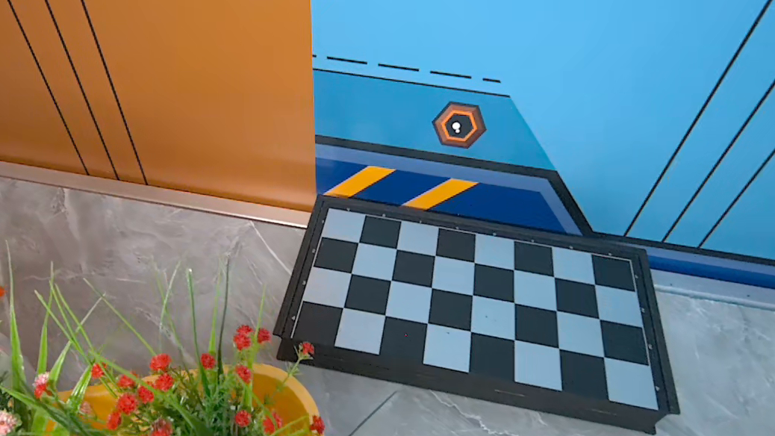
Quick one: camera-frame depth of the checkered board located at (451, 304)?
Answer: 42.8 cm.
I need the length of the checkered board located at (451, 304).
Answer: 31.5 cm.
